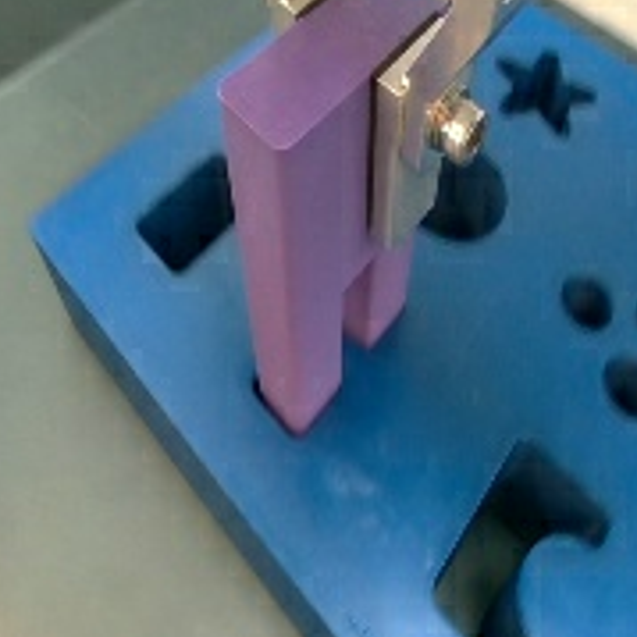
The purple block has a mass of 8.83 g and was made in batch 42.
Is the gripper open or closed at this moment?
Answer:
The gripper is closed on the purple block.
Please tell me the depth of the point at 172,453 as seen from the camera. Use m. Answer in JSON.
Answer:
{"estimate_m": 0.209}
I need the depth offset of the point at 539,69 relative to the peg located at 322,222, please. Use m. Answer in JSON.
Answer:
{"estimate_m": 0.124}
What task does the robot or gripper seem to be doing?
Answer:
Inserting a shaped peg into a matching hole
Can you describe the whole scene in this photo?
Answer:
A metal gripper holds a purple block with two prongs upright over a blue board. The board has several cut-out holes, including a star, round holes and a rectangular one. It rests on a plain greyish surface.
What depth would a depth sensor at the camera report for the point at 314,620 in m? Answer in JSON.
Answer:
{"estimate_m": 0.159}
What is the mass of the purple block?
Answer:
The purple block has a mass of 8.83 g.
